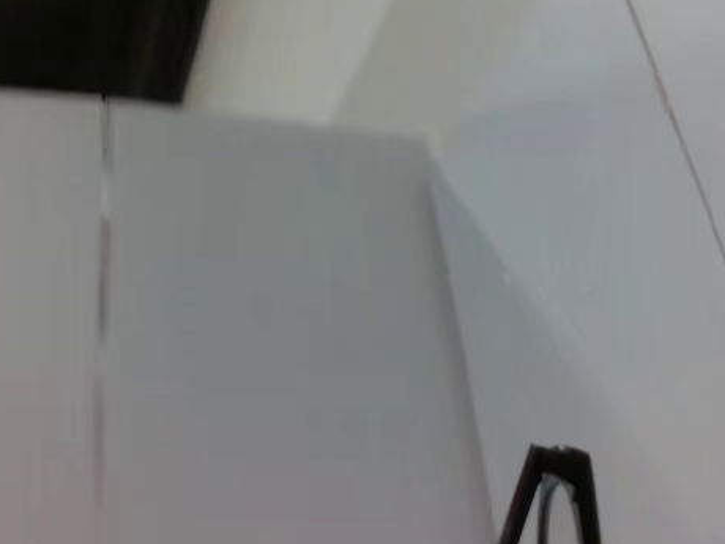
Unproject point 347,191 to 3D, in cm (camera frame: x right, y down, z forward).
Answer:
(-1.6, -8.7, 102.2)

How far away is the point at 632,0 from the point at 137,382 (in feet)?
1.72

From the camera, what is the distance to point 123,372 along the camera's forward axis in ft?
2.80

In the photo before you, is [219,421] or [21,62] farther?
[21,62]

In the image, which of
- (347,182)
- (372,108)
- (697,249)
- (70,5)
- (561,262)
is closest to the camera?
(697,249)

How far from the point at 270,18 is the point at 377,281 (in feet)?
3.01

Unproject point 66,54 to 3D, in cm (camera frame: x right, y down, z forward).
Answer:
(-69.4, -51.1, 221.3)

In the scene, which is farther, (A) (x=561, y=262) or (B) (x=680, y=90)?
(A) (x=561, y=262)

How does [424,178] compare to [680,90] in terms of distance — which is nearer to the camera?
[680,90]

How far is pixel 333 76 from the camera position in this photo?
1.46 metres

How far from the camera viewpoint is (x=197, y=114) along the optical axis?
98.5 cm

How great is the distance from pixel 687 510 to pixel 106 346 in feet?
1.64

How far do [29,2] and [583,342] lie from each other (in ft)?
5.66

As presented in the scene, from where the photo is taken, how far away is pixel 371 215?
1.02m

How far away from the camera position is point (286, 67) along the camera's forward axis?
1.66 metres

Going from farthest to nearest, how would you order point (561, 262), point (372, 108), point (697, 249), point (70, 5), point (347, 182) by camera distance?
point (70, 5) > point (372, 108) > point (347, 182) > point (561, 262) > point (697, 249)

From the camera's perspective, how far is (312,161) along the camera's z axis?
1020 mm

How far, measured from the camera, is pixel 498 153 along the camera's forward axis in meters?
0.94

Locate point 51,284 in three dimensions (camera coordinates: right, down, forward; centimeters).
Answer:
(-28.2, 1.1, 85.7)

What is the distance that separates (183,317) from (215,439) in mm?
118

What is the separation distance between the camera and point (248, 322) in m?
0.91

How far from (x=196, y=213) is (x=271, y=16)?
0.91 meters

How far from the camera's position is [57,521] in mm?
785
